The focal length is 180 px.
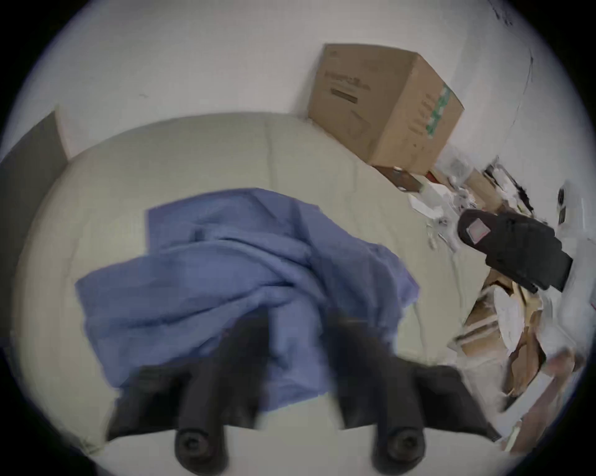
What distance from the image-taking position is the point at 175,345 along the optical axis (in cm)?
15.1

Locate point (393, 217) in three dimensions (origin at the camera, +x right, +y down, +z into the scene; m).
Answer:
(0.253, -0.057, 0.423)

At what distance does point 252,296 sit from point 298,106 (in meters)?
1.081

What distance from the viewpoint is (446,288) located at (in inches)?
12.33

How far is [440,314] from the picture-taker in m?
0.266

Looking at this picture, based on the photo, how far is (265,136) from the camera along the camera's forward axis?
563 millimetres

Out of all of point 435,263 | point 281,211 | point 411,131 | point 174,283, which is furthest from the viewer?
point 411,131

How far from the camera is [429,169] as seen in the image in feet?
2.555

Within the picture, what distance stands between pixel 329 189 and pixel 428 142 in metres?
0.659

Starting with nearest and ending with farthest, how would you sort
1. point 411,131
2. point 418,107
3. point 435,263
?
point 435,263 → point 418,107 → point 411,131

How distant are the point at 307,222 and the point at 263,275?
0.360 feet

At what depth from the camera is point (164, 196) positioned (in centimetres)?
29.5

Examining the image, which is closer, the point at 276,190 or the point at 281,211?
the point at 281,211

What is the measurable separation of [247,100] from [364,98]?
23.33 inches

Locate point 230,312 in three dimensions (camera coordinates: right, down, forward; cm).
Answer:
(-8.1, 8.8, 18.8)

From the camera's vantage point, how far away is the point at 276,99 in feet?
2.551

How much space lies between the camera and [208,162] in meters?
0.393

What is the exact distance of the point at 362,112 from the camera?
567 millimetres

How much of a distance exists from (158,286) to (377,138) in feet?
2.455

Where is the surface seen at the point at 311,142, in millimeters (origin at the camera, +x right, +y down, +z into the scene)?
(49, -366, 606)

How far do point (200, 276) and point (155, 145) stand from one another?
0.556 meters

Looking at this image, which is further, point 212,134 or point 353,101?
point 353,101

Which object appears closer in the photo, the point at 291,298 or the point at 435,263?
the point at 291,298
